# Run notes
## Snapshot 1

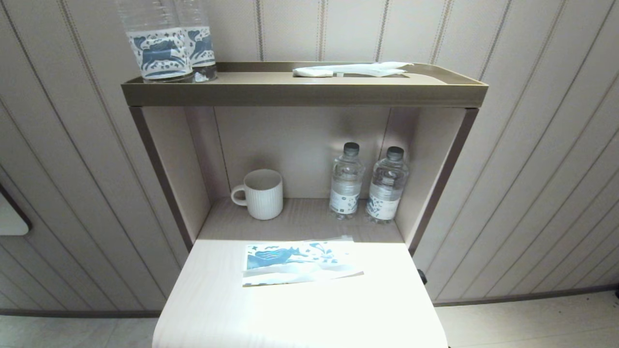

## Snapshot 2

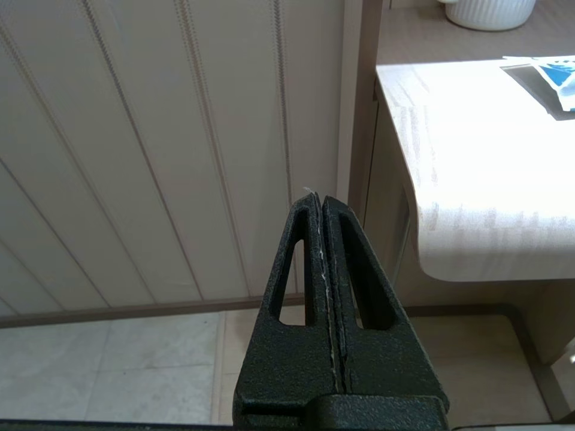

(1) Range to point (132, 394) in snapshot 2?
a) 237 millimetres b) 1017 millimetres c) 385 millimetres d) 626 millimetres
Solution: b
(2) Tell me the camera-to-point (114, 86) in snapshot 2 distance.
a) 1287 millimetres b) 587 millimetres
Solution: b
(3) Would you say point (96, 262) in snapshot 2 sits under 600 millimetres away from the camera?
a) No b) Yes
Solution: a
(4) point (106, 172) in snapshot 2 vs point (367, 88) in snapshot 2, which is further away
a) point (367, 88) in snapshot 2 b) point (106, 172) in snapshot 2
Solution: b
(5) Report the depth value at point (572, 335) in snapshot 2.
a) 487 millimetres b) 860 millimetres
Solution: b
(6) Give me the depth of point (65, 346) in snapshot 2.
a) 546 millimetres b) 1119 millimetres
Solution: b
